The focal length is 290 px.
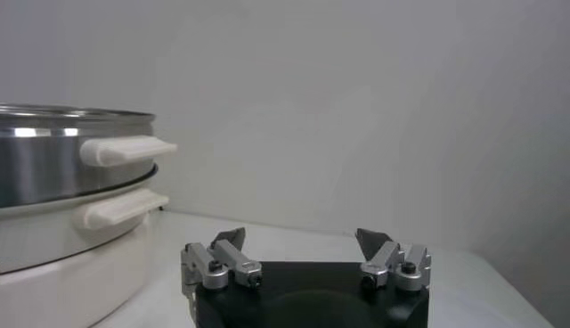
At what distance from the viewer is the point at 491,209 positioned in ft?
1.722

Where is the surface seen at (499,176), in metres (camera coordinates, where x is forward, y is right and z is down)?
(0.512, 0.374, 0.019)

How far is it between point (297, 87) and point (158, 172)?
0.353m

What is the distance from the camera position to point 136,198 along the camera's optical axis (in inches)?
11.96

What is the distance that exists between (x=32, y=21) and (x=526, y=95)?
1.012m

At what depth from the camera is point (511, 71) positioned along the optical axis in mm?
482

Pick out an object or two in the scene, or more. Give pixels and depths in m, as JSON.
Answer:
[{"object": "steamer", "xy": [52, 164], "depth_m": 0.240}]

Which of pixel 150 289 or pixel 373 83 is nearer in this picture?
pixel 150 289

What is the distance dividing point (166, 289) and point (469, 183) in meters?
0.526

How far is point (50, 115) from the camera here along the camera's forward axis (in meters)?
0.235

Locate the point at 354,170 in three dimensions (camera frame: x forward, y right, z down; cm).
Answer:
(55.8, 12.7, 1.0)

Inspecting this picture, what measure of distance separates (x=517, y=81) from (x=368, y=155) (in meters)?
0.271

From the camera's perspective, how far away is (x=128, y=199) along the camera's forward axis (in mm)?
296

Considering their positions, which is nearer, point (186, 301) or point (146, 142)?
point (146, 142)

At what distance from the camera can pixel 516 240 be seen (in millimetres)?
526

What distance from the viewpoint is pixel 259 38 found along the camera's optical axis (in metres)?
0.555

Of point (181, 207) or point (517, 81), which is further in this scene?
point (181, 207)

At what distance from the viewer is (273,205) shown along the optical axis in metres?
0.602
